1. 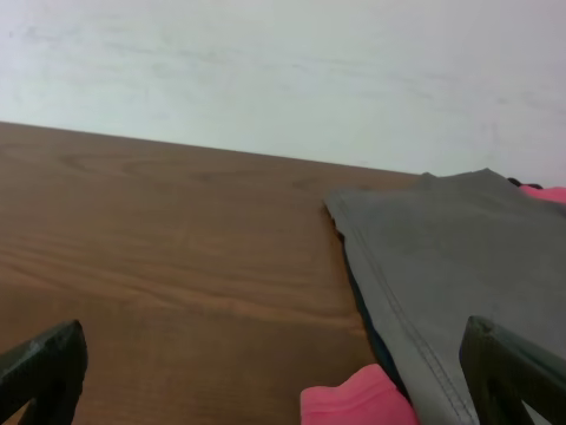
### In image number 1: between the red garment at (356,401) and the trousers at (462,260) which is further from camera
the trousers

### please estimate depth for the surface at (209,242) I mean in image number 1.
0.40 meters

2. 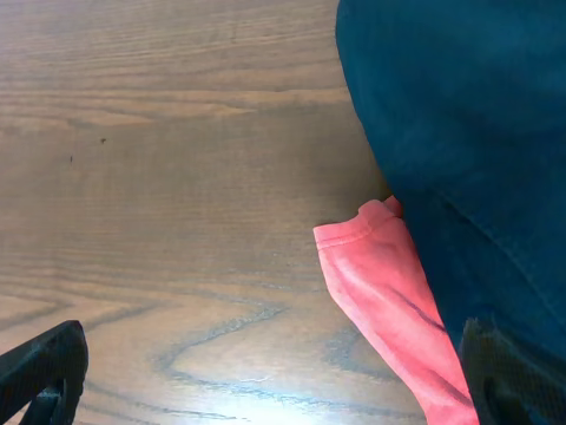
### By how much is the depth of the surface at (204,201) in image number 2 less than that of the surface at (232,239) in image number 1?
0.07 meters

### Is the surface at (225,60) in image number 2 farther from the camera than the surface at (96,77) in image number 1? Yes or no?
no

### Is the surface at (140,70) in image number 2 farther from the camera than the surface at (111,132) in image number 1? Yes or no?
no

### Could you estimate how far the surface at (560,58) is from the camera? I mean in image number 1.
0.49 meters

